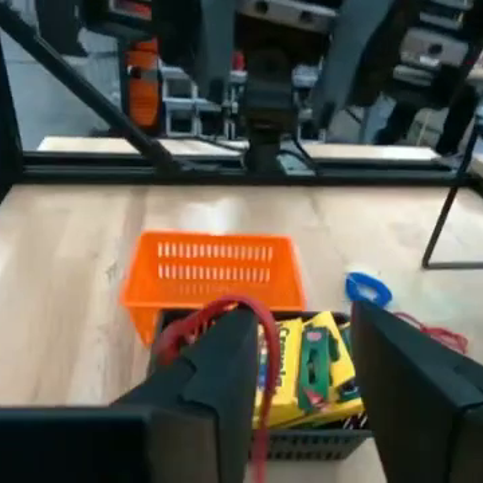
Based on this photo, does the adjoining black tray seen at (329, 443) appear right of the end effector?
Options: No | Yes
Yes
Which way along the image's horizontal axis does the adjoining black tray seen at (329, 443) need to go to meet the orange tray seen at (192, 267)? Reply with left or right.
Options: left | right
left
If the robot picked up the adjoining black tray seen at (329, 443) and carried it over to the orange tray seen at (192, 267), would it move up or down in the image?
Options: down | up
up
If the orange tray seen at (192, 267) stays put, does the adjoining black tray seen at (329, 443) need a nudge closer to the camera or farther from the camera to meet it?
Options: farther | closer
farther
